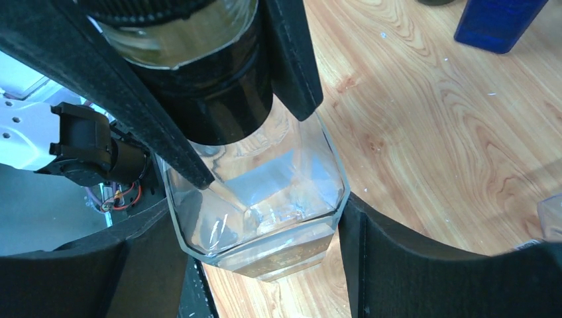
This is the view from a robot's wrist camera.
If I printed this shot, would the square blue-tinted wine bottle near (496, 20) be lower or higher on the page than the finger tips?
Higher.
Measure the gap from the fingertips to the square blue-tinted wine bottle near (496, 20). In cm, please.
Approx. 30.6 centimetres.
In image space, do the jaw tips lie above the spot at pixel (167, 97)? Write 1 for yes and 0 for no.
0.
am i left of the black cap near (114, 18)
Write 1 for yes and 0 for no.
0
